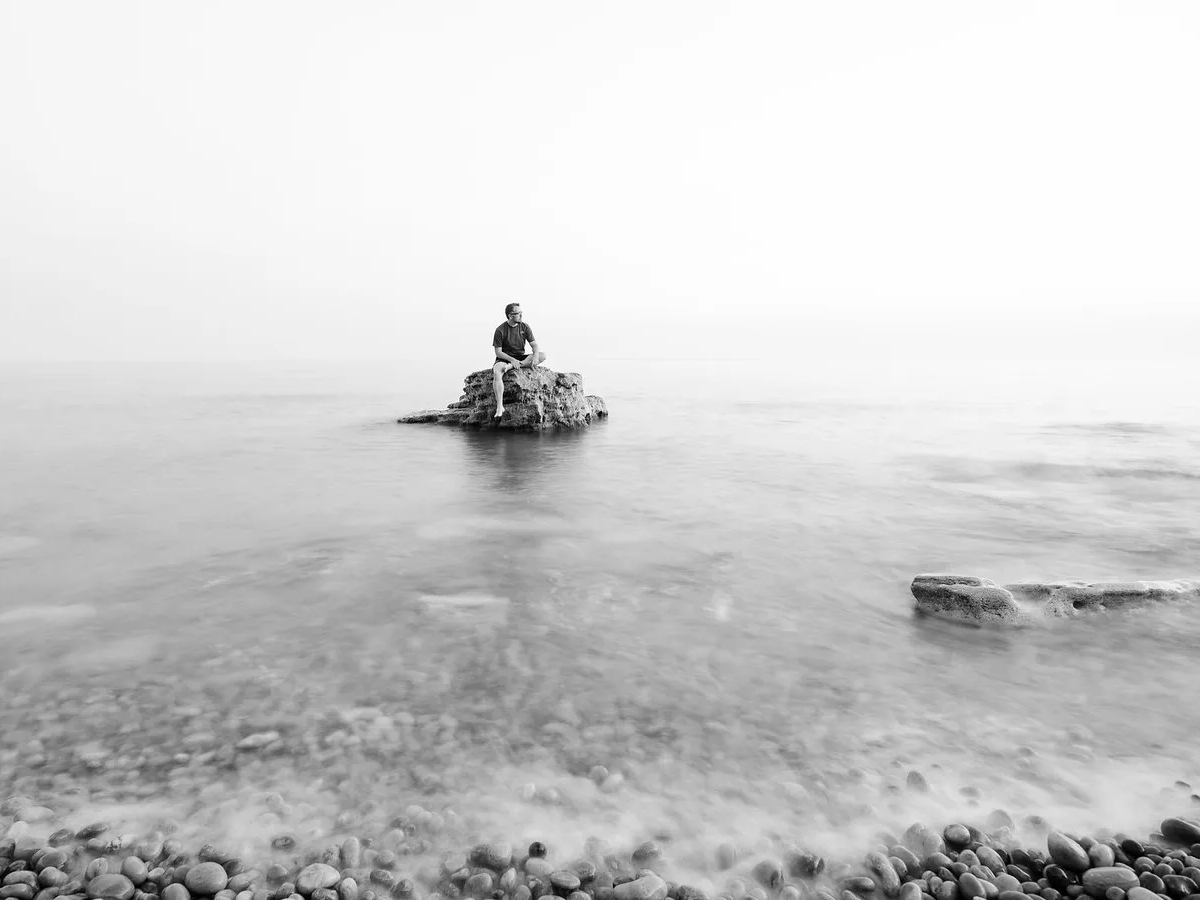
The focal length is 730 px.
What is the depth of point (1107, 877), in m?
2.357
